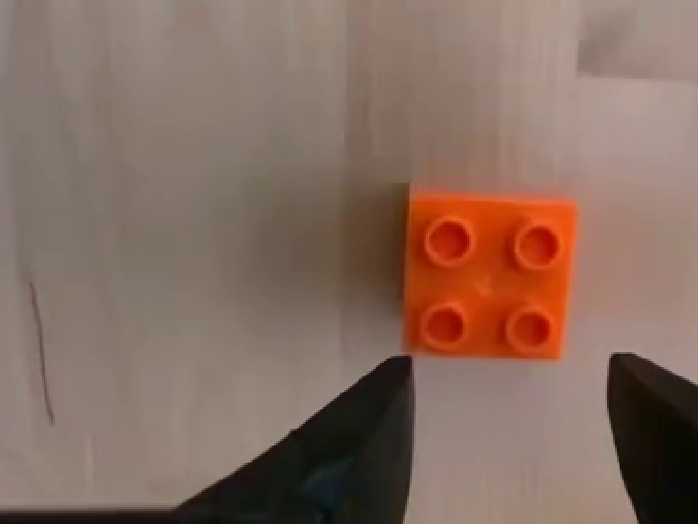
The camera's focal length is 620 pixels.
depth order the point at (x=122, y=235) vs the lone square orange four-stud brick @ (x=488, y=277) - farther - the point at (x=122, y=235)
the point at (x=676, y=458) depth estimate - 0.07 m
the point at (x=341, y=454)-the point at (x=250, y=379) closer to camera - the point at (x=341, y=454)
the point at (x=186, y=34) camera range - 0.13 m
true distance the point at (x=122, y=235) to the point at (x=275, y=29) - 0.05 m
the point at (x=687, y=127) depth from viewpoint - 0.12 m
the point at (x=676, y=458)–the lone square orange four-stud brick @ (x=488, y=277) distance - 0.05 m
